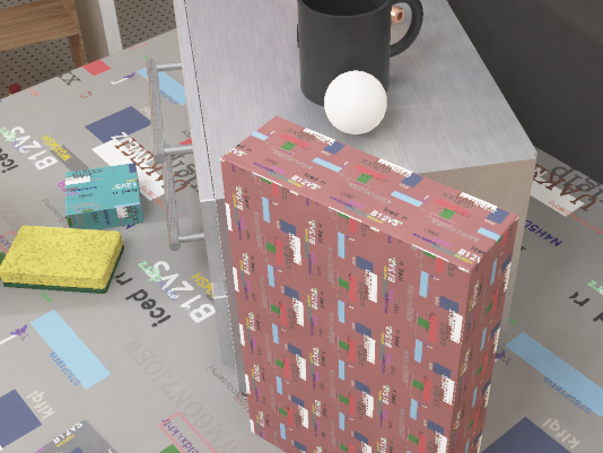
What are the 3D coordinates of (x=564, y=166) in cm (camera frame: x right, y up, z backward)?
(30.4, 6.9, -105.8)

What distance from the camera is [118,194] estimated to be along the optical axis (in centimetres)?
100.1

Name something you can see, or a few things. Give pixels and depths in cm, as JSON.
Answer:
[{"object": "box", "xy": [366, 316], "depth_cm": 59.6}, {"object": "ball", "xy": [355, 102], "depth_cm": 69.9}]

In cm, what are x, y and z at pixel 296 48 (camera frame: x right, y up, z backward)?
(-0.5, 16.2, -83.7)

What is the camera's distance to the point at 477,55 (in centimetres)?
81.7

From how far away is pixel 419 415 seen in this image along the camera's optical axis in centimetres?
62.1

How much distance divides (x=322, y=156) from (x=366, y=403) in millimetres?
185

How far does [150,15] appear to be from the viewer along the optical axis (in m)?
2.88

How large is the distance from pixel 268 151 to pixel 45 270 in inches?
15.97

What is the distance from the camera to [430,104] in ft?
2.50

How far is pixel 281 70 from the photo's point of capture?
31.83 inches

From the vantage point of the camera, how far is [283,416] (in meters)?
0.74

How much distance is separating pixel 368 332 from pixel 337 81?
211mm

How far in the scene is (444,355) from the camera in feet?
1.86
